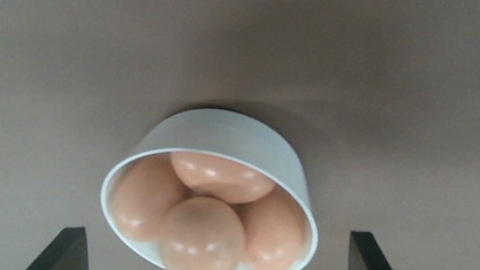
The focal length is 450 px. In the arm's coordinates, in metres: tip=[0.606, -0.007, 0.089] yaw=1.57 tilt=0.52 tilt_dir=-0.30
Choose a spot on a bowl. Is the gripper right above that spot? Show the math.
Bowl: at (227, 133)
Where the gripper would land: (257, 91)
Gap right in the image: about -0.011 m
Gap up in the image: about -0.007 m
Image right, in the arm's axes = (cos(yaw), sin(yaw)) = (cos(1.57), sin(1.57)) = (0.001, 1.000)
Image up, in the arm's axes = (-sin(yaw), cos(yaw)) = (-1.000, 0.001)
Move = gap right * image right + gap up * image up = -0.011 * (0.001, 1.000) + (-0.007) * (-1.000, 0.001) = (0.007, -0.011) m
Goal = tip + move = (0.606, -0.007) + (0.007, -0.011) = (0.613, -0.018) m
Distance to move = sqrt(0.007^2 + (-0.011)^2) = 0.013 m
Lined up (within 0.02 m)? 0.013 < 0.02, so yes
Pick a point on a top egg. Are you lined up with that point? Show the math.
Top egg: at (200, 240)
Where the gripper would land: (257, 91)
Gap right in the image: about -0.016 m
Gap up in the image: about -0.038 m
Image right, in the arm's axes = (cos(yaw), sin(yaw)) = (cos(1.57), sin(1.57)) = (0.001, 1.000)
Image up, in the arm's axes = (-sin(yaw), cos(yaw)) = (-1.000, 0.001)
Move = gap right * image right + gap up * image up = -0.016 * (0.001, 1.000) + (-0.038) * (-1.000, 0.001) = (0.038, -0.016) m
Goal = tip + move = (0.606, -0.007) + (0.038, -0.016) = (0.644, -0.023) m
Distance to move = sqrt(0.038^2 + (-0.016)^2) = 0.041 m
Lined up (within 0.02 m)? 0.041 >= 0.02, so no
